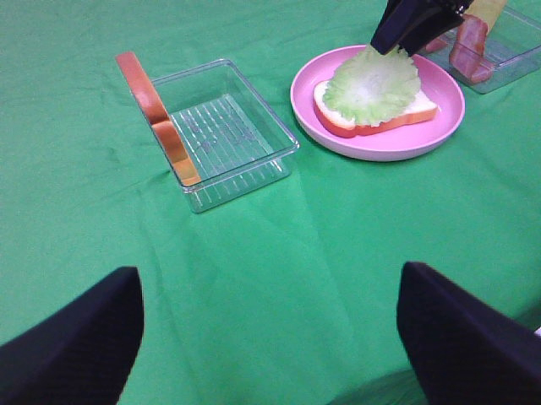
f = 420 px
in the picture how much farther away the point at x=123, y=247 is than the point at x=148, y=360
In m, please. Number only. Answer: 0.071
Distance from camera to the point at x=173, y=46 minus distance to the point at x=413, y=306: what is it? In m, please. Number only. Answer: 0.550
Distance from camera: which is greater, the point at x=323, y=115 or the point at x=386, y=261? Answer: point at x=323, y=115
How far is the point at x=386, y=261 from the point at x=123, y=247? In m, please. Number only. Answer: 0.258
